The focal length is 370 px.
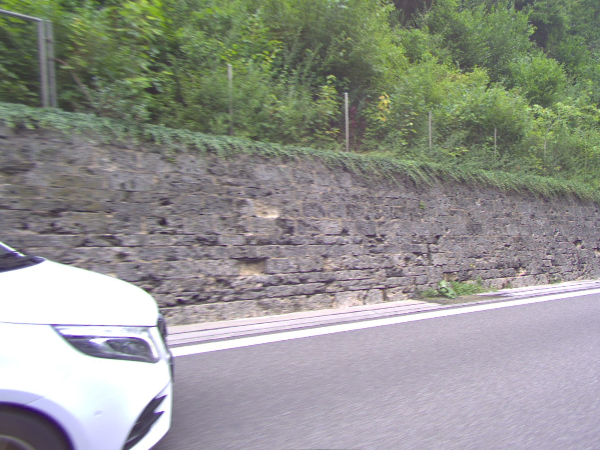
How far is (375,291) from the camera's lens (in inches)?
278

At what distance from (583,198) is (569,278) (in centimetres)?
346

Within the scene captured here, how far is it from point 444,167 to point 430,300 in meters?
3.44

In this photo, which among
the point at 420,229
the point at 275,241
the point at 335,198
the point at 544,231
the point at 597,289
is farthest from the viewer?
the point at 544,231

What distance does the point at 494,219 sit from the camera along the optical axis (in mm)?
9304

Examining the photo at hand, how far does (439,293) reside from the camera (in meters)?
7.73

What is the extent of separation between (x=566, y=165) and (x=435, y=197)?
23.4ft

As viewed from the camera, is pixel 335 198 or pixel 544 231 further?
pixel 544 231

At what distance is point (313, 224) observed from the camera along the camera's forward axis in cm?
691

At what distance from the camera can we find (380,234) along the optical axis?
7.48m

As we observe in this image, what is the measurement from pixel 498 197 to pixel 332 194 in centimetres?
540

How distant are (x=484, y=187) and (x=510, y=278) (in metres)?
2.34

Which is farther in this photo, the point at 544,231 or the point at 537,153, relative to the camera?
the point at 537,153

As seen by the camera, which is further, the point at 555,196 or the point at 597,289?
the point at 555,196

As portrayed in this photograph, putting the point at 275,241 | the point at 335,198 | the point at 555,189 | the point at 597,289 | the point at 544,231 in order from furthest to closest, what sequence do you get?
the point at 555,189 > the point at 544,231 > the point at 597,289 > the point at 335,198 > the point at 275,241

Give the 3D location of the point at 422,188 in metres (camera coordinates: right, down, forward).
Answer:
(2.85, -0.82, 8.40)

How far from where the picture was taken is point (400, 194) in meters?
8.06

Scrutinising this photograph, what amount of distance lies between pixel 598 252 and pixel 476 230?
5875 mm

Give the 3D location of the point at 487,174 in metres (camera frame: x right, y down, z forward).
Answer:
(5.01, -1.30, 9.53)

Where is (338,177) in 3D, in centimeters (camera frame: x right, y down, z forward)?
(78, -90, 734)

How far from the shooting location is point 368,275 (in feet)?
23.1

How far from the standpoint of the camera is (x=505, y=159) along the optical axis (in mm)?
10364

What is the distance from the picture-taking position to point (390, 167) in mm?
8005
